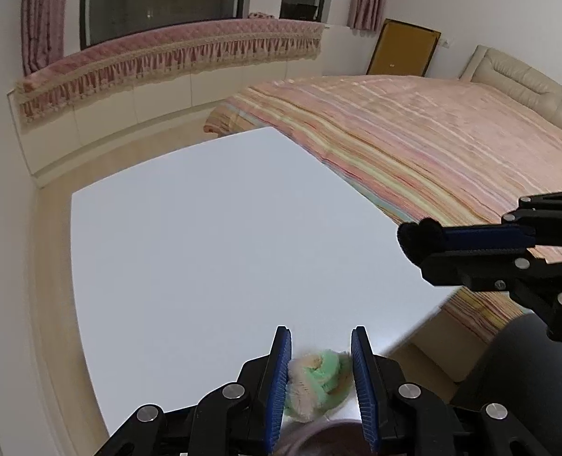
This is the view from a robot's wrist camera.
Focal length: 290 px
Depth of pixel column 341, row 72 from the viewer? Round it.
around 105 in
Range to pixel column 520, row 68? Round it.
around 56 in
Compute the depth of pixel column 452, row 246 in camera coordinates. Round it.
around 5 in
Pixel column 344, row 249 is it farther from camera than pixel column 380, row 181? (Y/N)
N
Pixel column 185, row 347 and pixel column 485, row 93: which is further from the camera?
pixel column 485, row 93
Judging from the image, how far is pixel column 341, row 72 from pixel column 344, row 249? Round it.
around 117 in
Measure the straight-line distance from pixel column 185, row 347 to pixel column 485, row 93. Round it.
around 86 in
